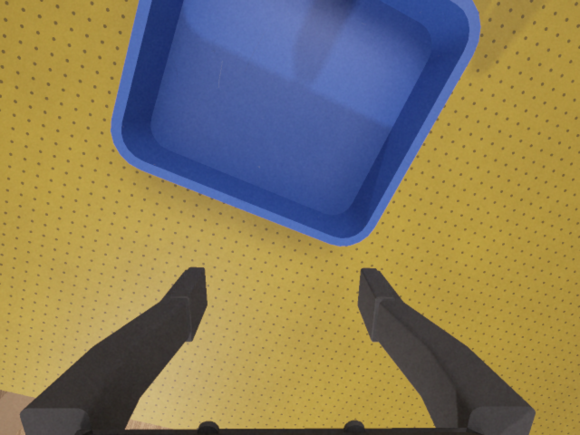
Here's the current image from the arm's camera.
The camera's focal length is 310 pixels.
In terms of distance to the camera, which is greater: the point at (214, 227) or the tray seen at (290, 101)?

point at (214, 227)

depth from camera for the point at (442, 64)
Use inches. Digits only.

6.5

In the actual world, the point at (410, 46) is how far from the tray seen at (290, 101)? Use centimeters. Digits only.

7.6

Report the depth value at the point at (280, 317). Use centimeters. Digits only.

25.3

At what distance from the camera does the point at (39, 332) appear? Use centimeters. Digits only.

25.0

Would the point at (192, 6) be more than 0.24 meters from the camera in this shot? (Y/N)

N

